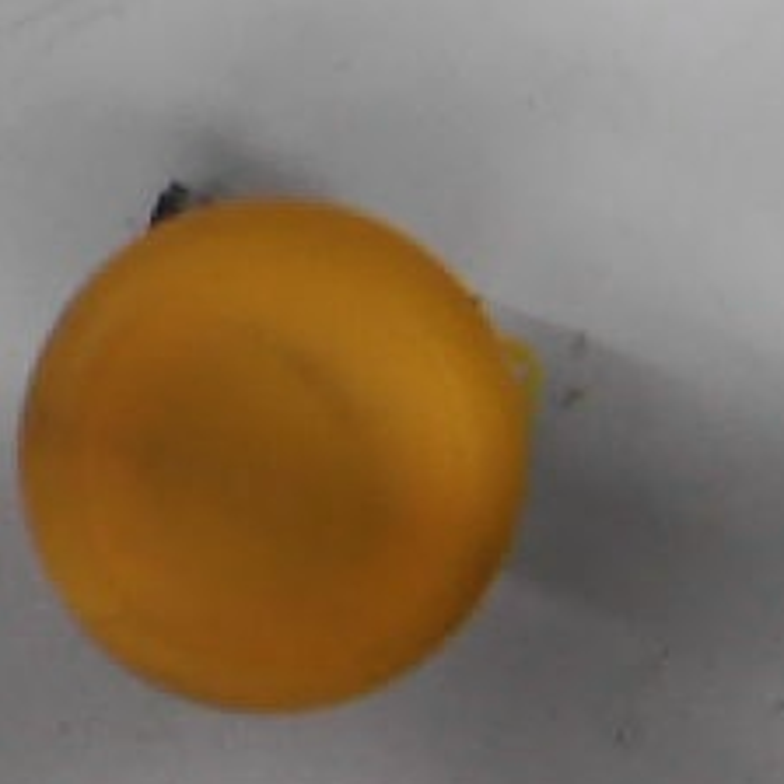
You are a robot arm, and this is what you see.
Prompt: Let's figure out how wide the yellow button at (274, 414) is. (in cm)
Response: Just about 3.9 centimeters.

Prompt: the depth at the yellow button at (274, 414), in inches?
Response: 5.1 inches.

